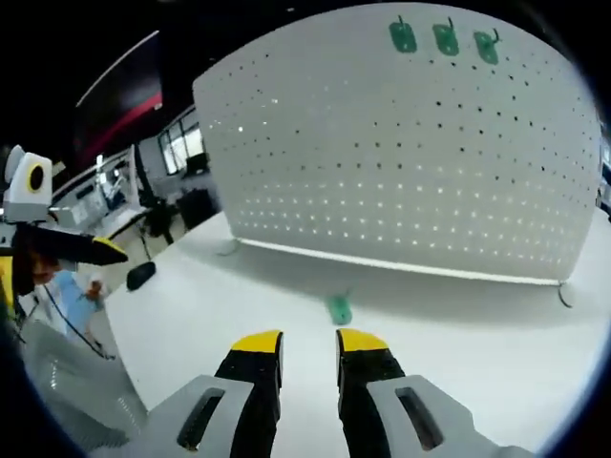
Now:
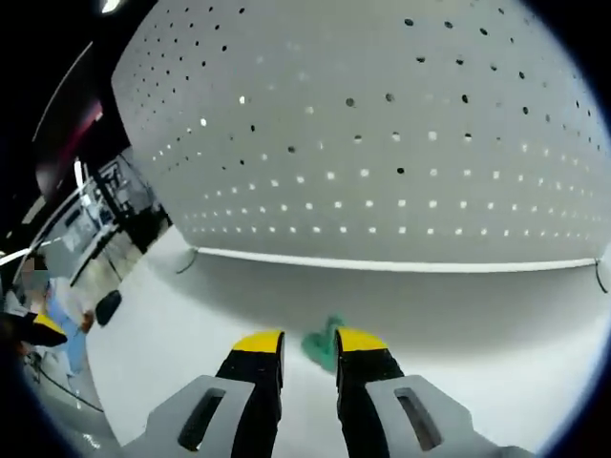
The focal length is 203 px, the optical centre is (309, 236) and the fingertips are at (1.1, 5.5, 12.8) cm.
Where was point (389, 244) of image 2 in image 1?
[395, 250]
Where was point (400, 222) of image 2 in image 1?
[403, 236]
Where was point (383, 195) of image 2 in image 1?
[394, 218]
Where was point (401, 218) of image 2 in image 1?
[404, 233]
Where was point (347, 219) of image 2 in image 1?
[368, 230]
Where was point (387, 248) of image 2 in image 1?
[393, 252]
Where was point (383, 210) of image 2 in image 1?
[393, 227]
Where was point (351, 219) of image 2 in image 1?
[371, 230]
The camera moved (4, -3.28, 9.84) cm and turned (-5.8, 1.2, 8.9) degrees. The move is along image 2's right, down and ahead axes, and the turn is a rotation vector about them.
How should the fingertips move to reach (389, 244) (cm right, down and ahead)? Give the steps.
Match in image 1: (395, 250)
Lens distortion: small
Corrected for the turn = (395, 250) rotated by (5.8, -1.2, -8.9) degrees = (390, 216)
Disparity in y = 216 - 244 = -28 px
Pixels from centre = 216 - 236 = -20 px
Depth = (focal length · move down - pixels from centre · move ahead) / disparity = (203 · (-3.28) - (-20) · 9.84) / (-28) = (-665.84 - (-196.8)) / (-28) = -469.04 / (-28) = 16.8 cm
Right of the camera ≈ 7.1 cm
Down from the camera ≈ 0.7 cm
Offset = (right, down, depth) - fingertips = (7.1, 0.7, 16.8) - (1.1, 5.5, 12.8) = (6.0, -4.8, 4.0) cm
Between the fingers? no
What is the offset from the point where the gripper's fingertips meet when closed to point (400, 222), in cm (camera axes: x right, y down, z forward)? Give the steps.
Match in image 1: (403, 236)
Lens distortion: too large to triangulate
Depth ≈ 15.0 cm
Right of the camera ≈ 7.3 cm
Down from the camera ≈ -1.1 cm
Offset = (right, down, depth) - fingertips = (7.3, -1.1, 15.0) - (1.1, 5.5, 12.8) = (6.2, -6.6, 2.2) cm
Between the fingers? no
